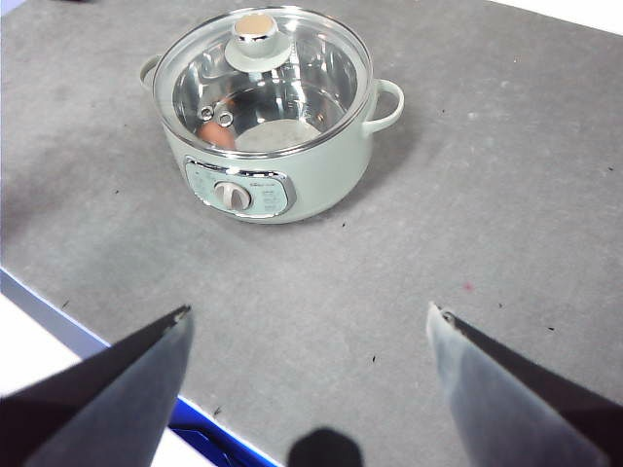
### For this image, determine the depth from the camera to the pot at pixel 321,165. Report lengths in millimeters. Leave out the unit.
449

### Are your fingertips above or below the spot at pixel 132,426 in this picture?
Above

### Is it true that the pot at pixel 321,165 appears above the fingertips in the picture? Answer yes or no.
Yes

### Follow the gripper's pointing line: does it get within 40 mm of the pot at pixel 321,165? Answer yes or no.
Yes

